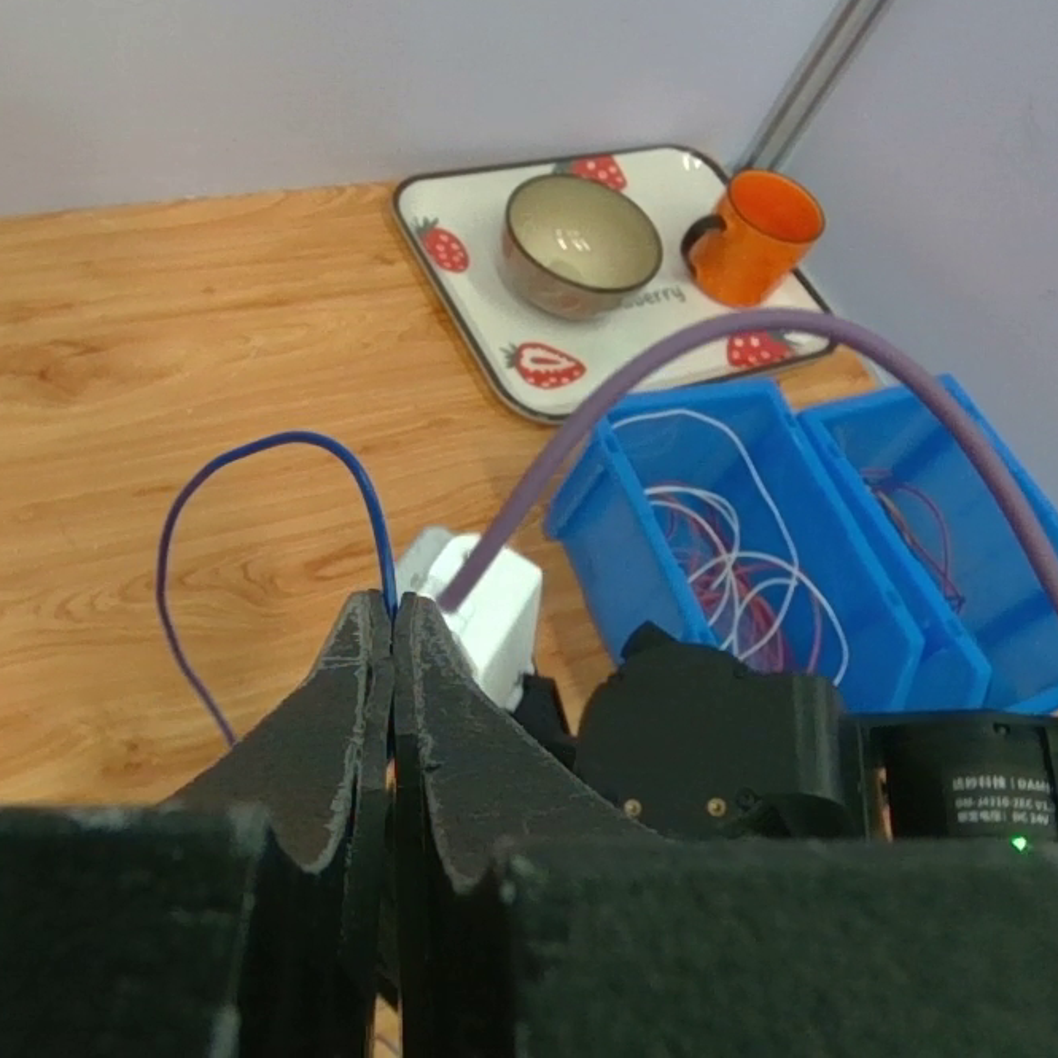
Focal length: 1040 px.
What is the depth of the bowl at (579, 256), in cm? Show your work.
Physical size ≈ 12.6 cm
Opposite edges: (505, 224), (654, 274)
Apparent size = sqrt((654 - 505)^2 + (274 - 224)^2) = 157 px
Depth = focal length * physical size / apparent size = 1040 * 12.6 / 157 = 83.5 cm
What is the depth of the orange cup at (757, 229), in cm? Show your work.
Physical size ≈ 11.8 cm
Opposite edges: (706, 294), (794, 183)
Apparent size = sqrt((794 - 706)^2 + (294 - 183)^2) = 142 px
Depth = focal length * physical size / apparent size = 1040 * 11.8 / 142 = 86.4 cm
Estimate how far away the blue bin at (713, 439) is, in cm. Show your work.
Physical size ≈ 17.6 cm
Opposite edges: (604, 644), (845, 511)
Apparent size = sqrt((845 - 604)^2 + (644 - 511)^2) = 275 px
Depth = focal length * physical size / apparent size = 1040 * 17.6 / 275 = 66.6 cm
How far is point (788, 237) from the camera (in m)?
0.874
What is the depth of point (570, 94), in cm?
89.1
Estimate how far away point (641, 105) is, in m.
0.938
